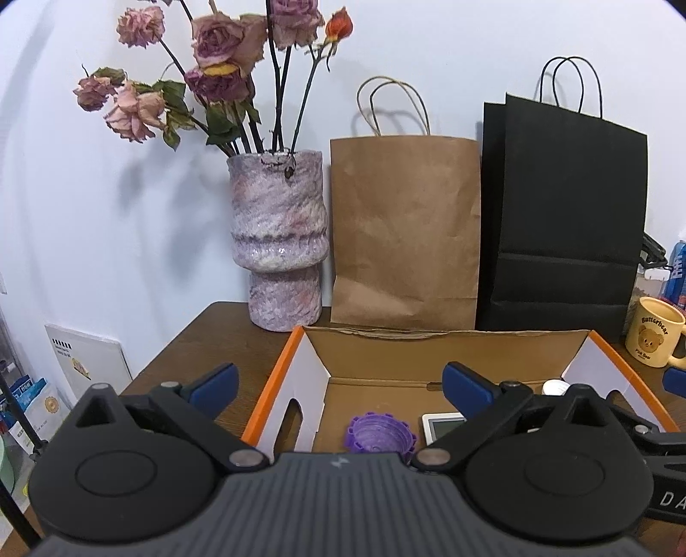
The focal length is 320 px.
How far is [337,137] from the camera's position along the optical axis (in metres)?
0.440

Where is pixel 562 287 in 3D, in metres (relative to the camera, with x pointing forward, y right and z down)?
(0.355, 0.298, 0.003)

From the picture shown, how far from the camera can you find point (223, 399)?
116 mm

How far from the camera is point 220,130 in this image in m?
0.345

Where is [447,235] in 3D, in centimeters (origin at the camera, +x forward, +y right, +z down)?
(39.9, 14.0, -6.5)

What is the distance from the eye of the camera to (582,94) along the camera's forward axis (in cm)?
34.0

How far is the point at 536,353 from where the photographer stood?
29.7cm

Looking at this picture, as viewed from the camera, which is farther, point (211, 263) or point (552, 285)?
point (211, 263)

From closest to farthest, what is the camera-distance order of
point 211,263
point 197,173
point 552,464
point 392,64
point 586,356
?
1. point 552,464
2. point 586,356
3. point 392,64
4. point 197,173
5. point 211,263

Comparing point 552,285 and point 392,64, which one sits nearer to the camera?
point 552,285

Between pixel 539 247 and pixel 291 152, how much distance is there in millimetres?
327

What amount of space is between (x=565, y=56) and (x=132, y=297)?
0.970 meters

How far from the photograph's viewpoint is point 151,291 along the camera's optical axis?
59.2 centimetres

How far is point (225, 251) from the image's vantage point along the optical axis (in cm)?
53.3

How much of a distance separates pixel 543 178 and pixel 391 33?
0.303m

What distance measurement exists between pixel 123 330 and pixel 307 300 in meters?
0.539

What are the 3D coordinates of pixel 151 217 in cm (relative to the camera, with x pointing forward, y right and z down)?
(52.9, -36.4, -13.1)

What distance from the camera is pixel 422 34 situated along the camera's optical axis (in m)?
0.357

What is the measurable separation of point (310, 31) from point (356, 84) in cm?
18.1

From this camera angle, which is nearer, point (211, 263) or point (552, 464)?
point (552, 464)

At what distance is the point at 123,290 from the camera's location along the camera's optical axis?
60.4 cm

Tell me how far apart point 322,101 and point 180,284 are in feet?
1.392

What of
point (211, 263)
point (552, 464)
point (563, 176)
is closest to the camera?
point (552, 464)
